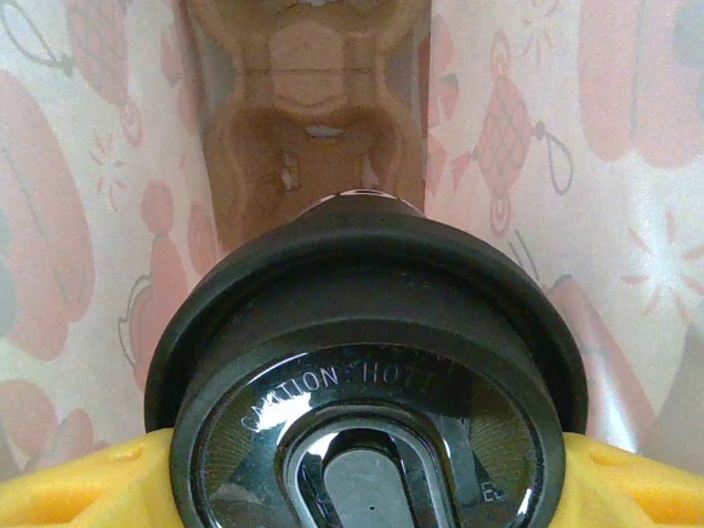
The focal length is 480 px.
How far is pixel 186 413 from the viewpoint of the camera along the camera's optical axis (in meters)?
0.07

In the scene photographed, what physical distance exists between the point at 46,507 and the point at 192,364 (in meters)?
0.03

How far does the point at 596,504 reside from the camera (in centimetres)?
6.8

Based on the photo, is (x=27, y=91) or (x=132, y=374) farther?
(x=132, y=374)

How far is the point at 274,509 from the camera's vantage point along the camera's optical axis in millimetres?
80

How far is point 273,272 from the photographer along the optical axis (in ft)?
0.27

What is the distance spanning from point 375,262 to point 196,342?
3.6cm

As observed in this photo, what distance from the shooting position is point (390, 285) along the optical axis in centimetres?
7.7

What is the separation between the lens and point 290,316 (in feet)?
0.24

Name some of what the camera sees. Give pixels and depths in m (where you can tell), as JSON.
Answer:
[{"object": "takeout coffee", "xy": [363, 452], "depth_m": 0.073}, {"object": "paper bag", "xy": [654, 162]}, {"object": "brown pulp carrier", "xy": [321, 113]}]

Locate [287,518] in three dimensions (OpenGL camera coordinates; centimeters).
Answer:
(-1.1, -4.4, -8.1)

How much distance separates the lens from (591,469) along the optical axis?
0.239ft

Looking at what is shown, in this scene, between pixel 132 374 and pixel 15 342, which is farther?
pixel 132 374

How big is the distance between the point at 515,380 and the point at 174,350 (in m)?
0.06

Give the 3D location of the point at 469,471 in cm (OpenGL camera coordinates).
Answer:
(1.9, -3.5, -7.8)

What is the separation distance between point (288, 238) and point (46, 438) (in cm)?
7.7

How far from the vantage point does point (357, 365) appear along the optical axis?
2.86 inches

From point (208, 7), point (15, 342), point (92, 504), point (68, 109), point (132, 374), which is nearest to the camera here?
point (92, 504)
